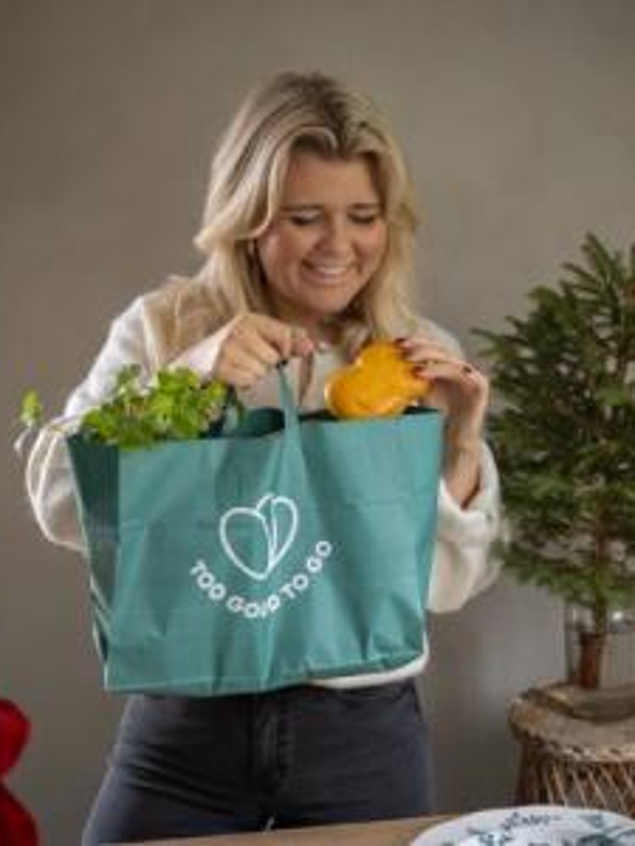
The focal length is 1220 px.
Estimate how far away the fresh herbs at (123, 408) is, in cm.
112.0
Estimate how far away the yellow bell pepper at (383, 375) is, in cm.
129.0
